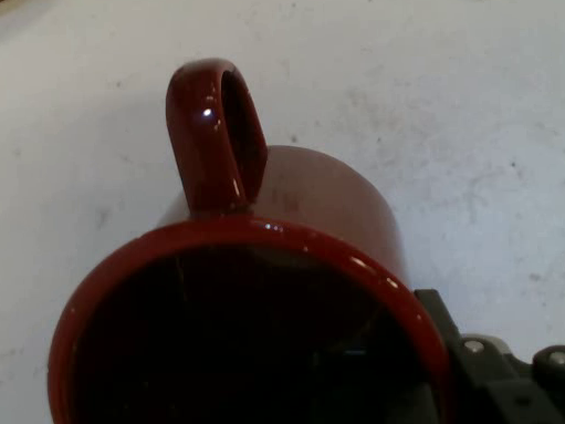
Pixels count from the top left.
the surface at <90, 61> z distance from camera - 31.4 cm.
distance camera to the surface at <83, 189> - 29.9 cm.
the surface at <536, 323> to the surface at <90, 61> dist - 22.5 cm.
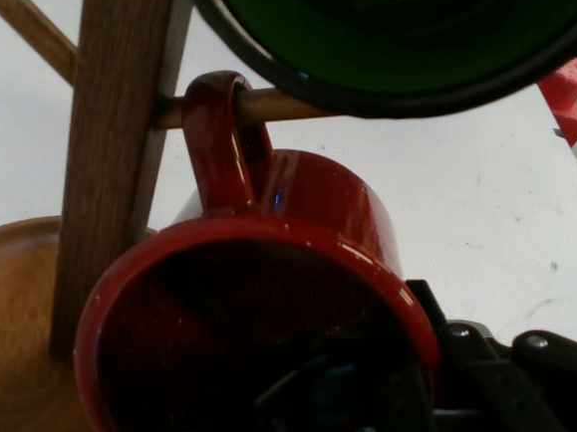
the surface at <483, 211> z distance from camera - 45.2 cm.
distance camera to the surface at <391, 154> - 47.9 cm.
the green mug @ <403, 32> to the post @ <115, 151> dist - 9.1 cm.
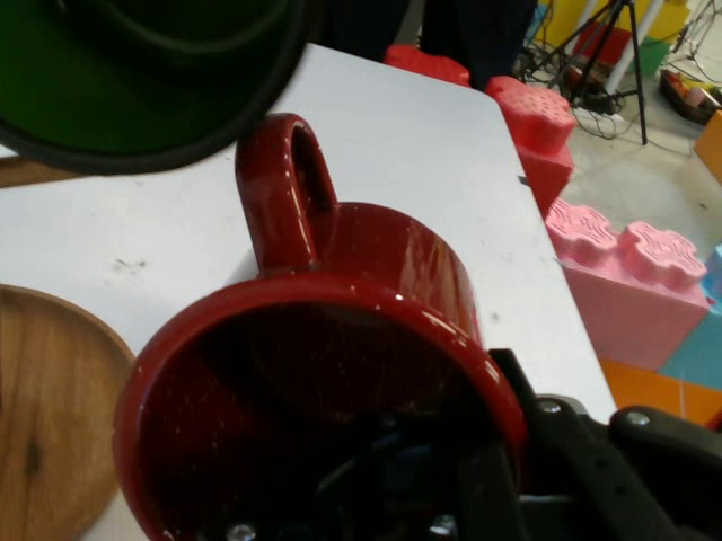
the surface at <525, 152> z distance from camera - 90.5 cm.
distance camera to the red mug @ <328, 371> - 20.3 cm.
the surface at <640, 187> to the red mug @ <328, 371> dist - 218.2 cm.
